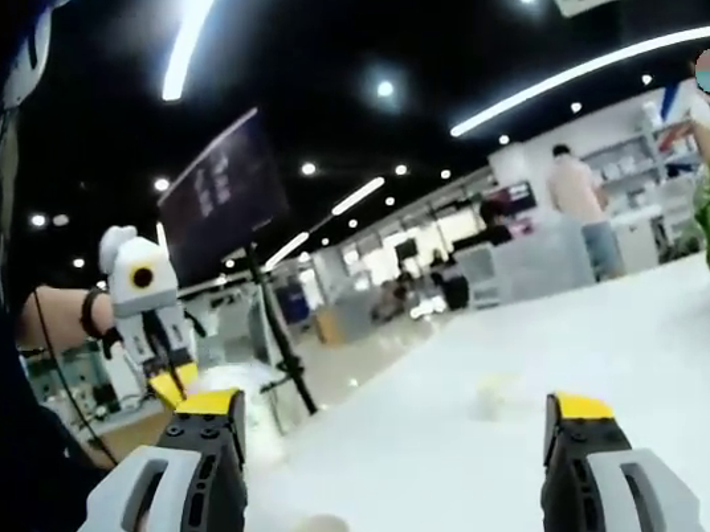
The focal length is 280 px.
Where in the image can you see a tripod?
(276, 330)

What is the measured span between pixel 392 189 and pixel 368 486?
5386 millimetres

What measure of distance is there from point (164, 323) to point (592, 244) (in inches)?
101.25

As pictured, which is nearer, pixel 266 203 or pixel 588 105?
pixel 266 203

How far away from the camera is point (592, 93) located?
2633 millimetres

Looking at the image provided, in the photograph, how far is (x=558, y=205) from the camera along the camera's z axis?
76.78 inches

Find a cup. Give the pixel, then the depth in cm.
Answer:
[497,393], 37.9 cm

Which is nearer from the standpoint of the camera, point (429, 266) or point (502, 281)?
point (502, 281)

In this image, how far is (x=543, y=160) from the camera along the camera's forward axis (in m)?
3.83

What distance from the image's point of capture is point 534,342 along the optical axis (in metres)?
0.62

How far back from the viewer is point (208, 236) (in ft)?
2.55

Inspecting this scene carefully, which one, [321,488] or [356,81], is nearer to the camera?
[321,488]

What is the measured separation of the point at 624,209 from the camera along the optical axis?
9.247 feet

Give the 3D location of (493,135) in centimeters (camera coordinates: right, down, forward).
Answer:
(231.5, -229.2, 405.4)

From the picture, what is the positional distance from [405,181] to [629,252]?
424.3 centimetres

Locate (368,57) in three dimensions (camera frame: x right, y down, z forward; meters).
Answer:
(0.059, -1.983, 2.137)

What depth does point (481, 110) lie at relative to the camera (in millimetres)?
3151

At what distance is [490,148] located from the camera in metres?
4.42

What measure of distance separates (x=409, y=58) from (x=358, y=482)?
312.2 cm
